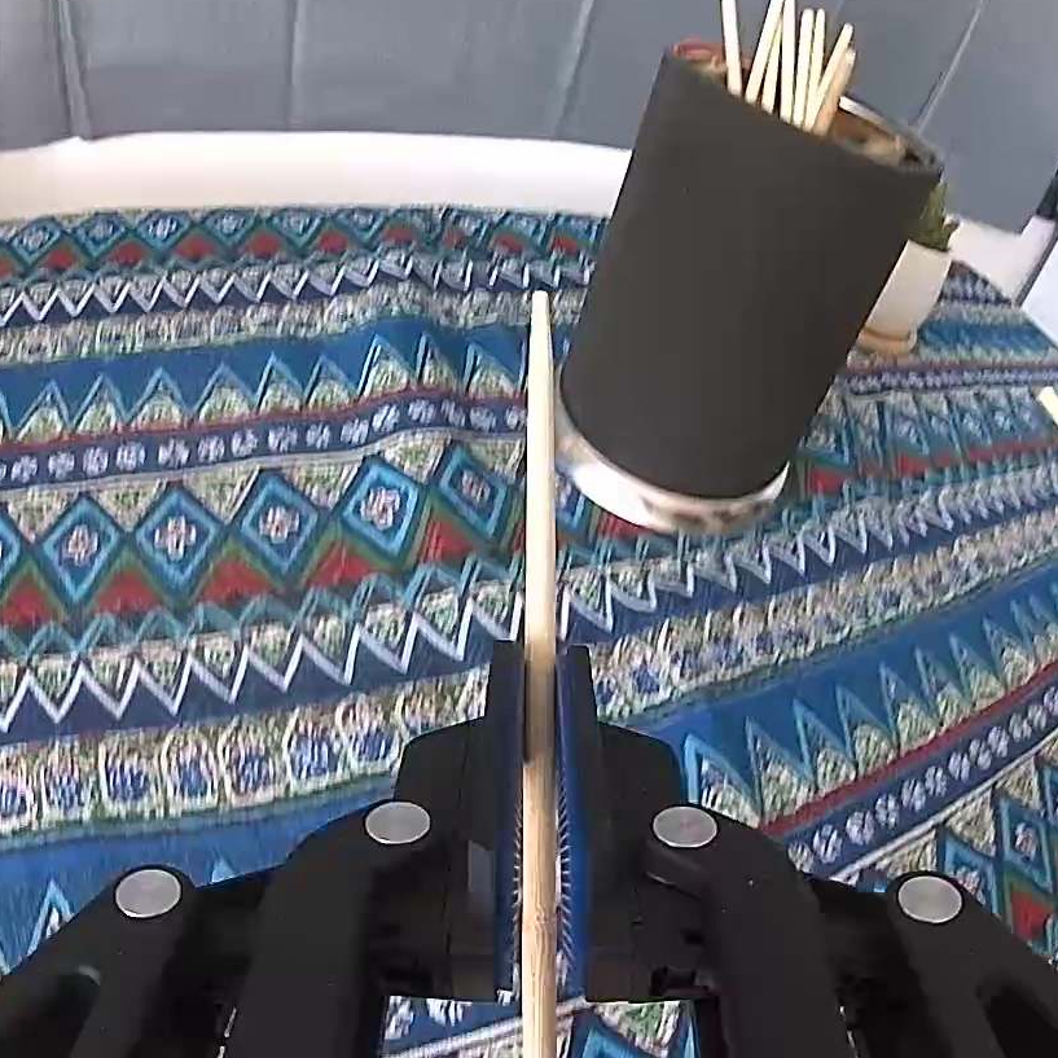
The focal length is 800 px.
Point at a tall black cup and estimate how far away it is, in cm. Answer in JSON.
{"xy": [754, 238], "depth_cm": 24.0}
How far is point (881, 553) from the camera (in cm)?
33.3
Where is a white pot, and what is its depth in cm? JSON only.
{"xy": [905, 303], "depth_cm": 45.2}
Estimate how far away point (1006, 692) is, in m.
0.290
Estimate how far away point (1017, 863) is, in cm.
23.0
